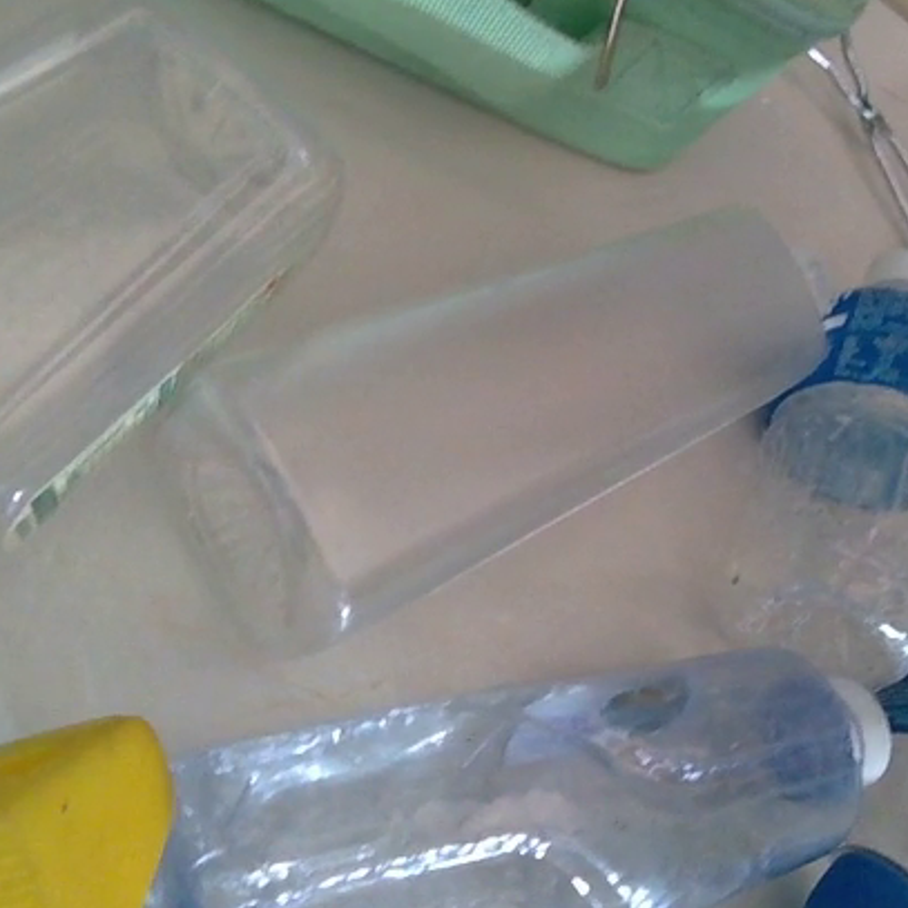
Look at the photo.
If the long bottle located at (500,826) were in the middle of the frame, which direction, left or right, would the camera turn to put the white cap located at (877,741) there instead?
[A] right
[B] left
A
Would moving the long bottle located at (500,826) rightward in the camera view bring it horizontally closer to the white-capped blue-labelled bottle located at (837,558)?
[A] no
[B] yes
B
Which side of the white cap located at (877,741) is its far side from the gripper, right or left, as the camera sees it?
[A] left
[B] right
B
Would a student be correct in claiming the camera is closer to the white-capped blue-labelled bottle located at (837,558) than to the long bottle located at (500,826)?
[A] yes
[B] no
B
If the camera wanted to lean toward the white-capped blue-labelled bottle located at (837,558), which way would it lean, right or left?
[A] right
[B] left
A
